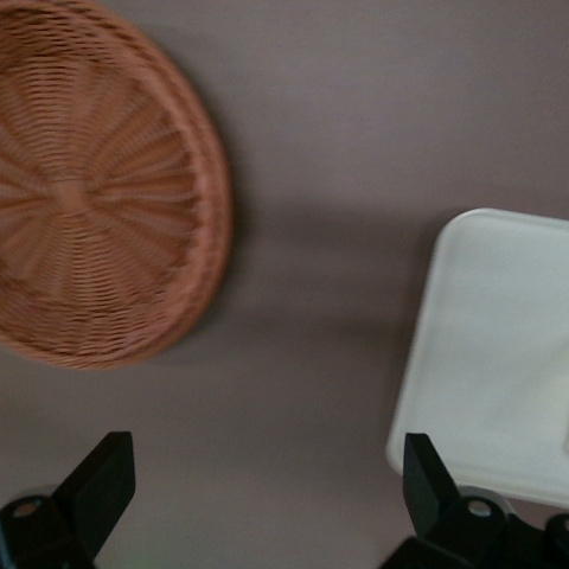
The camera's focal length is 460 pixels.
> lateral offset of the basket at <78, 186> from the gripper fingers (centimetres)? No need to be exact.
Left 18 centimeters.
